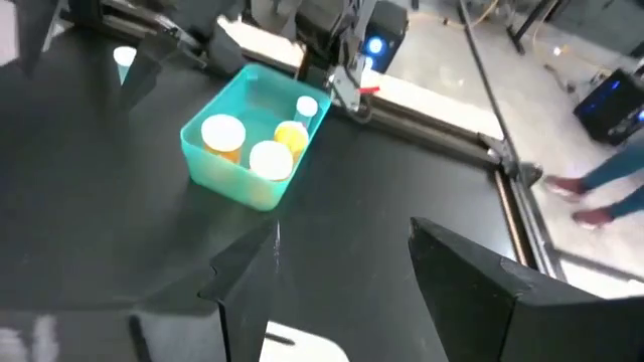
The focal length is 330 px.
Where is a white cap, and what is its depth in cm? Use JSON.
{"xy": [222, 127], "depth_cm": 35.5}
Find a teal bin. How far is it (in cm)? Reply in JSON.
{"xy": [260, 95], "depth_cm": 47.1}
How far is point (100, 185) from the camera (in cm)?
34.3
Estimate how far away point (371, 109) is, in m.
0.550
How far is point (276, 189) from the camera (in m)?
0.345
